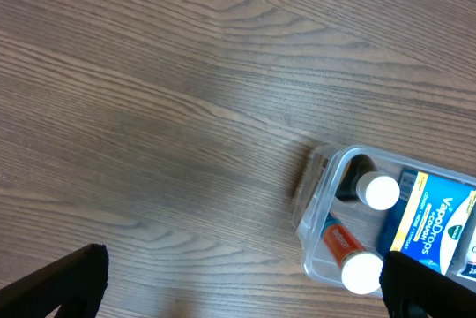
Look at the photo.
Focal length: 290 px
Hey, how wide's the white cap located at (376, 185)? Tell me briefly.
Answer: The width of the white cap located at (376, 185) is 3cm.
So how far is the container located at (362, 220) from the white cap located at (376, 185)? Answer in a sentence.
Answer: The distance of the container located at (362, 220) from the white cap located at (376, 185) is about 15cm.
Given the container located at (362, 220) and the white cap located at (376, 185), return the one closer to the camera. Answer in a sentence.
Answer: Comparing how far the container located at (362, 220) and the white cap located at (376, 185) are from the camera, the nearer is the white cap.
